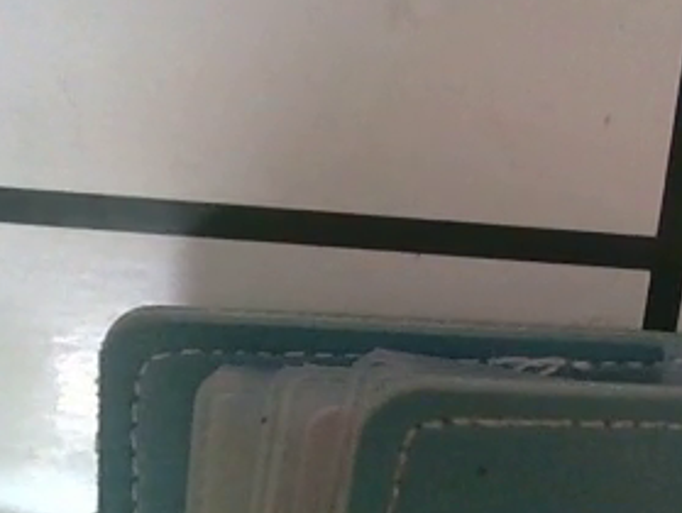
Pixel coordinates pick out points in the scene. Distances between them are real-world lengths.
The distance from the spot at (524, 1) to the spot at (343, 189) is 3 centimeters.
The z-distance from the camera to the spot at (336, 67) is 10 centimeters.
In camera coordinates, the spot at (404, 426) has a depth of 9 centimeters.
